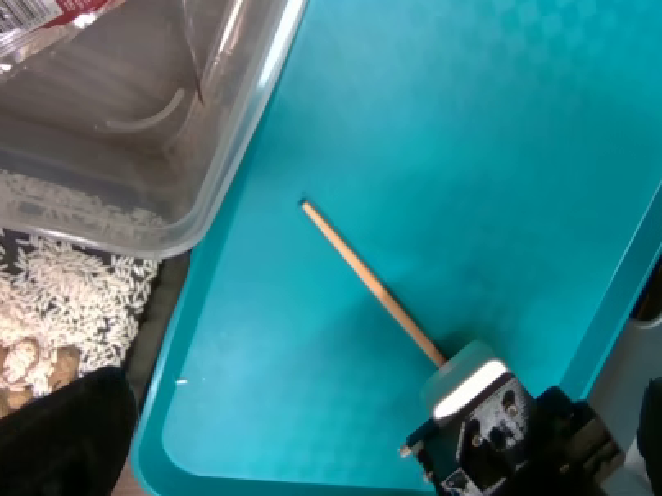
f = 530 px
The distance from the fingertips to the thin wooden chopstick at (377, 288) is 9.1 in.
In the wrist camera view, aligning the jaws with the teal plastic tray at (515, 76) takes a move of 3.0 in to the right and 0.2 in up.
The teal plastic tray at (515, 76) lies at roughly 12.4 in from the camera.
